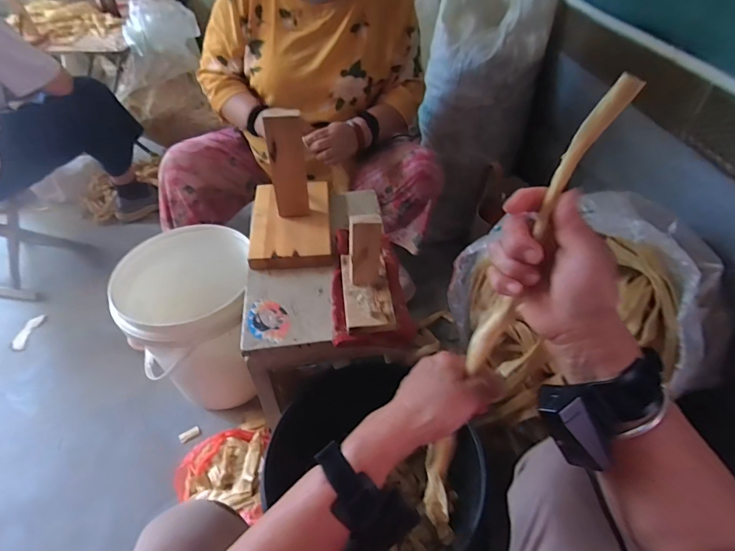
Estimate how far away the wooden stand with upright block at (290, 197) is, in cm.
66.8
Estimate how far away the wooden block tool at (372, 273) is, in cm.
59.4
